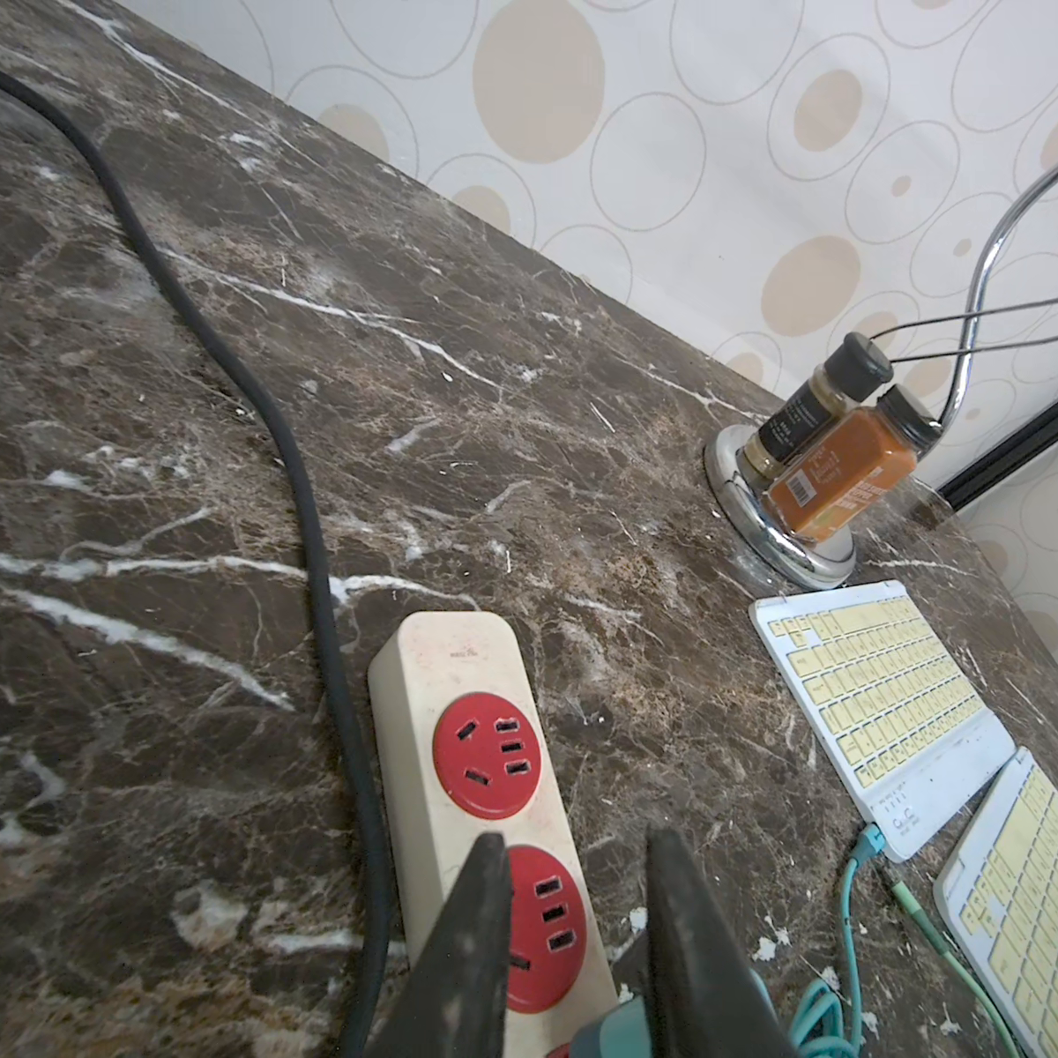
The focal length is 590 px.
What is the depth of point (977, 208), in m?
0.595
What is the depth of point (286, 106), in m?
0.418
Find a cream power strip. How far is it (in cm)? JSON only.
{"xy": [466, 765], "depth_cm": 17.8}
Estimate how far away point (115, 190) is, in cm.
27.1
